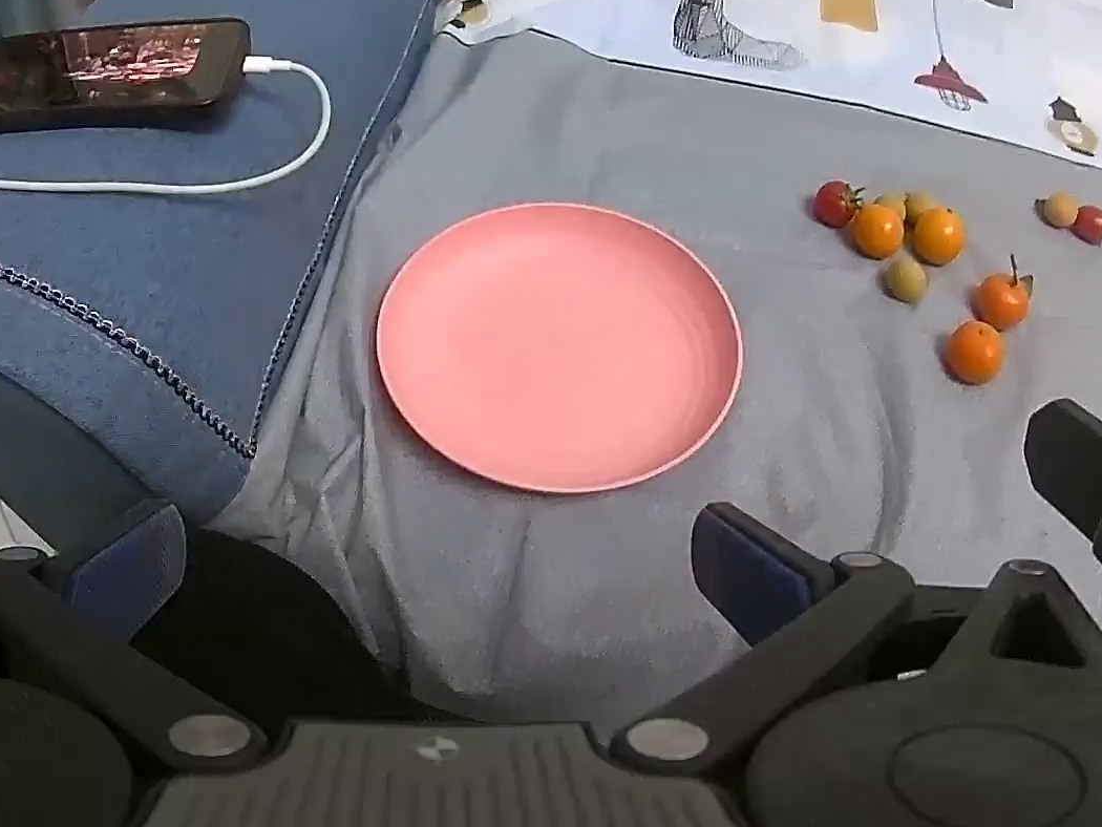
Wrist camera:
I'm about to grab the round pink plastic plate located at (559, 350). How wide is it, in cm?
19.8
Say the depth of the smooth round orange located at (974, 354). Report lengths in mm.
392
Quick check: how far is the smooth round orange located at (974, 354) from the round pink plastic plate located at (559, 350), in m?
0.258
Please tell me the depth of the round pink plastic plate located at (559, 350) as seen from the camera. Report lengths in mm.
434
